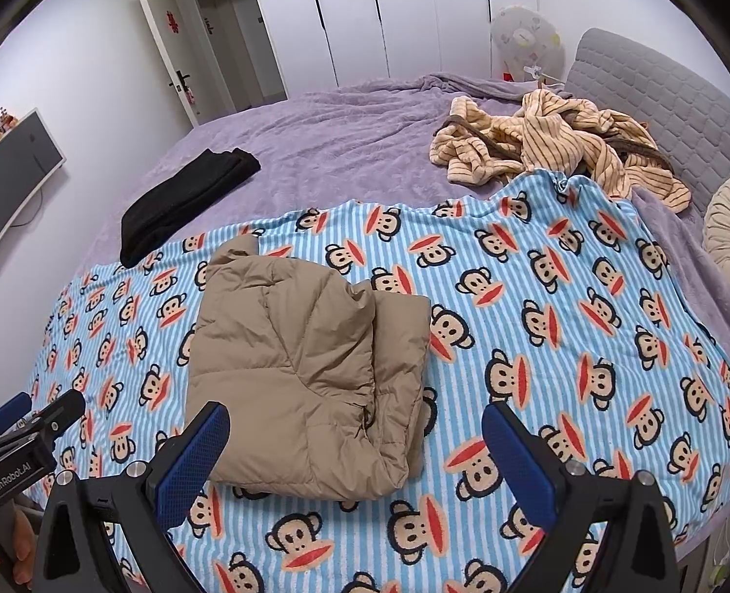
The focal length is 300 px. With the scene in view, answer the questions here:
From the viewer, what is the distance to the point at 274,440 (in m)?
0.28

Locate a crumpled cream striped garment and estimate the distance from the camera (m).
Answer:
(558, 138), 0.475 m

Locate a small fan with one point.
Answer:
(526, 35)

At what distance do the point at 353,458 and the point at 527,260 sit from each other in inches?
16.73

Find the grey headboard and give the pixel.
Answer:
(656, 84)

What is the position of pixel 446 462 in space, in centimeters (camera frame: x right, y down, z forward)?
(10.0, 19.7, 31.3)

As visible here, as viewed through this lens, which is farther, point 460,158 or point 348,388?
point 460,158

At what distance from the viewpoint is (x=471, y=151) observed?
2.005ft

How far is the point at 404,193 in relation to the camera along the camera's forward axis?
25.67 inches

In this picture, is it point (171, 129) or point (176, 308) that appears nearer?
point (176, 308)

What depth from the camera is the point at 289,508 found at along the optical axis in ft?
0.95

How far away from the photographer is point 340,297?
32.7 cm

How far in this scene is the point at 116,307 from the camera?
534 millimetres

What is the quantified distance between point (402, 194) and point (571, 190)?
37.3 centimetres

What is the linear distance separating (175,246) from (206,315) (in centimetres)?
38.2

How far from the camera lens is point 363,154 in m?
0.78

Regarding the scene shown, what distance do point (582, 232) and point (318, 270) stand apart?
50.1cm

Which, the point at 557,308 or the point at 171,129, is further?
the point at 171,129

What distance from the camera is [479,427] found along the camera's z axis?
0.34 metres

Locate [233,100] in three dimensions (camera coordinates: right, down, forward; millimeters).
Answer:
(-1581, -2477, 2877)
